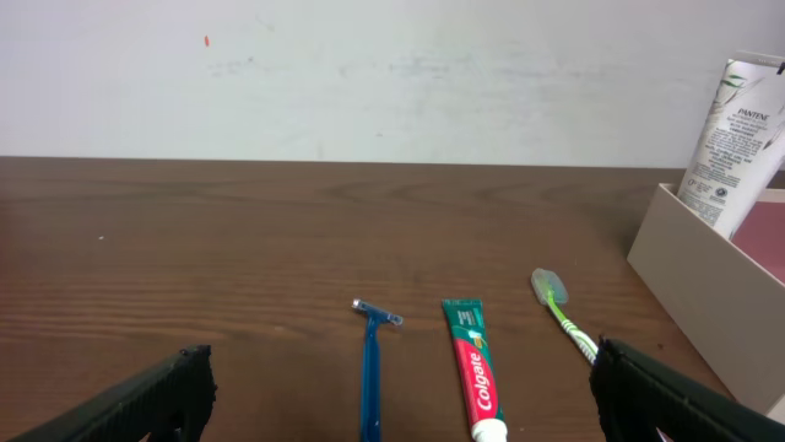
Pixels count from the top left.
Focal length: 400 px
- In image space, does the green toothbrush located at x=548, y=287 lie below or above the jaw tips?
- The green toothbrush located at x=548, y=287 appears above the jaw tips in the photo.
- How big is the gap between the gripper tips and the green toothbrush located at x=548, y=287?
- Measured at the fingertips, my distance to the green toothbrush located at x=548, y=287 is 30.8 cm.
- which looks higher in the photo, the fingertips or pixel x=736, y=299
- In the photo, pixel x=736, y=299 appears higher than the fingertips.
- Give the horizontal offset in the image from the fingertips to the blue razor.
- The lateral offset of the blue razor from the gripper fingertips is 1.4 cm left.
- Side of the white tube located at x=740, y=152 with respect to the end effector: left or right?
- To reach the white tube located at x=740, y=152, the hand has to go right.
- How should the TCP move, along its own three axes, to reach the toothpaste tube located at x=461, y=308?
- Using the gripper's own axes, the move from the fingertips to the toothpaste tube located at x=461, y=308 is 5.8 cm right, 14.5 cm down and 20.4 cm forward.
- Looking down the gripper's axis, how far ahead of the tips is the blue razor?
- Ignoring sideways offset, the blue razor is ahead of the fingertips along the gripper's axis by 19.9 cm.
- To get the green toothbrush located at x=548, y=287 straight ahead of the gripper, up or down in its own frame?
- For pointing at the green toothbrush located at x=548, y=287, the required vertical shift in the tool frame is down.
